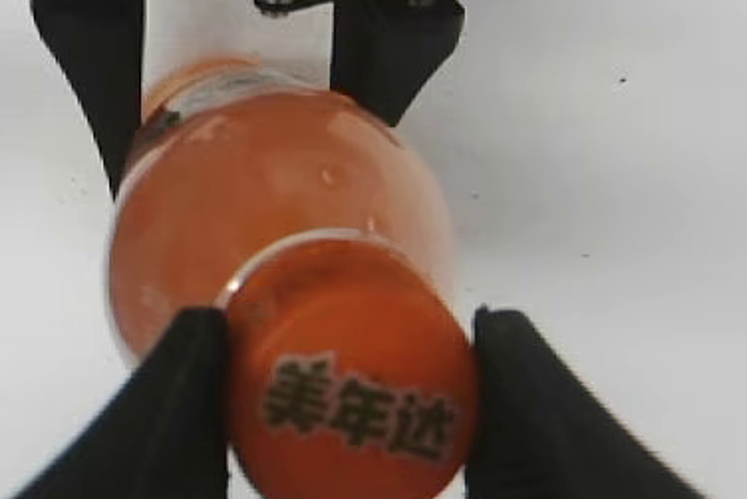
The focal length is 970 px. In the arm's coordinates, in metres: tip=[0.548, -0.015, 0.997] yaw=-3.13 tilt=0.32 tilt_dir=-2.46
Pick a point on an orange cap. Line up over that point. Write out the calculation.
Orange cap: pixel (352, 408)
Spot straight below the gripper: (352, 389)
Error right in the image: about -0.004 m
Error up in the image: about 0.006 m
Image right, in the arm's axes = (cos(yaw), sin(yaw)) = (cos(-3.13), sin(-3.13)) = (-1.000, -0.012)
Image up, in the arm's axes = (-sin(yaw), cos(yaw)) = (0.012, -1.000)
Move = error right * image right + error up * image up = -0.004 * (-1.000, -0.012) + 0.006 * (0.012, -1.000) = (0.004, -0.006) m
Target = tip + move = (0.548, -0.015) + (0.004, -0.006) = (0.552, -0.021) m
Distance to move = sqrt(0.004^2 + (-0.006)^2) = 0.007 m
Lined up before moving (within 0.02 m)? 0.007 < 0.02, so yes
